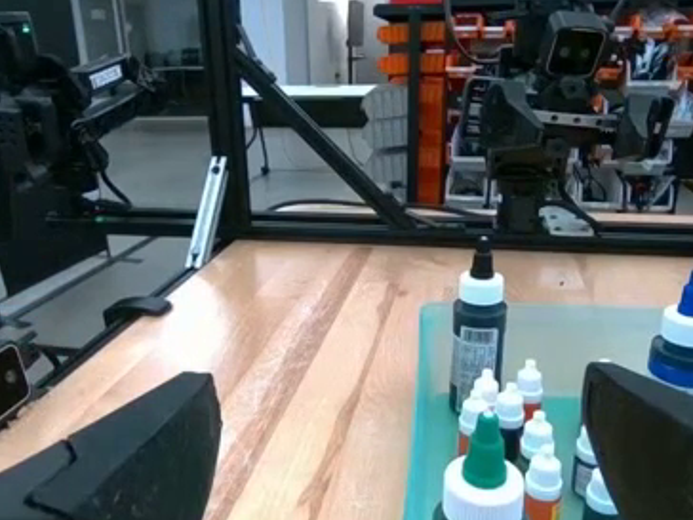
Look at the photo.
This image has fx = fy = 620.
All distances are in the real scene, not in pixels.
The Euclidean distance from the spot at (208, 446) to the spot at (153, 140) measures 4425 mm.
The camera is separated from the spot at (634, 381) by 95 mm.
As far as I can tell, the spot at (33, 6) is 2564 mm from the camera.
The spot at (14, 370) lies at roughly 417 mm from the camera.
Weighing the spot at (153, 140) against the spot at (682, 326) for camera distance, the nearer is the spot at (682, 326).
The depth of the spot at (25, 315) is 2630 mm.
